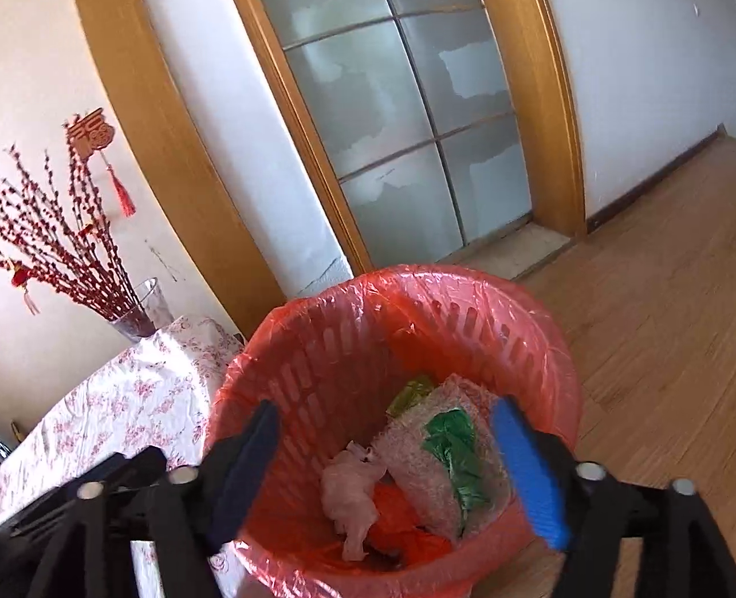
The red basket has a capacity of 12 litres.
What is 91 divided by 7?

91 divided by 7 is 13.

From this vantage point, how far off is the pale bubble-wrap sheet near (422, 464)? Measure in inches. Answer in JSON.

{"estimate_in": 13.0}

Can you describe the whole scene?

A gripper is held over a red slotted basket lined with a thin plastic bag, with crumpled plastic and wrapping inside. To the left is a cloth-covered surface with a vase of dark red budded stems, and behind the basket is a wood-framed door with frosted panes. The floor is brown and wood-look.

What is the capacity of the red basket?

The red basket has a capacity of 12 litres.

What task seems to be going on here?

Putting rubbish into a bin

Tell me the distance between the whitish crumpled plastic bag near (351, 491) and the red plastic bag near (503, 328). Measure in inches. Answer in JSON.

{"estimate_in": 7.8}

From the camera, how far is the point at (500, 117)? Measure in inches. Answer in JSON.

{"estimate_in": 50.8}

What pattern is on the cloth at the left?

Reddish-pink flowers on white

